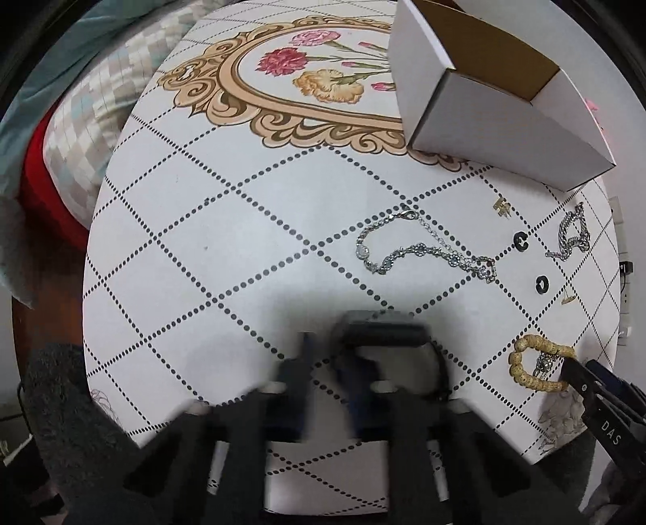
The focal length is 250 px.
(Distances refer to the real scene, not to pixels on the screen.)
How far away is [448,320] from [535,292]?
0.267 ft

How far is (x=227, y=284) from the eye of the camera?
5.14 inches

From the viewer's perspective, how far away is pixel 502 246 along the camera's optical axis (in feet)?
0.440

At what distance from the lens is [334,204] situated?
0.136 meters

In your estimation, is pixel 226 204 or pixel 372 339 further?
pixel 226 204

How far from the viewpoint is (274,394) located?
0.077 m

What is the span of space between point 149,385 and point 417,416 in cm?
16.1

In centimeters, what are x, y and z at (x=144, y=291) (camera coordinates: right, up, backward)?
(-11.7, -1.1, -12.9)

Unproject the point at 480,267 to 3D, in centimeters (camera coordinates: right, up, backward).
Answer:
(9.6, 0.4, -13.2)

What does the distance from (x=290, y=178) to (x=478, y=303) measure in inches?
5.37

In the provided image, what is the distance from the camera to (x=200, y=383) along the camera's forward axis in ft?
0.408

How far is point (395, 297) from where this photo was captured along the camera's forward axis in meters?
0.131

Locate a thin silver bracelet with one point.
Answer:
(424, 253)

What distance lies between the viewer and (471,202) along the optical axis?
0.137 m

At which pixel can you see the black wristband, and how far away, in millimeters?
[388, 327], 111 millimeters

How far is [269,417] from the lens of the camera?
2.68 inches

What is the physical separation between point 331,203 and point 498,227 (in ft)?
0.373

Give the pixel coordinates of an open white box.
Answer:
(497, 105)

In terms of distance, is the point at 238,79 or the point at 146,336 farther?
the point at 238,79

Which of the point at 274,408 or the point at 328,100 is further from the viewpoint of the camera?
the point at 328,100
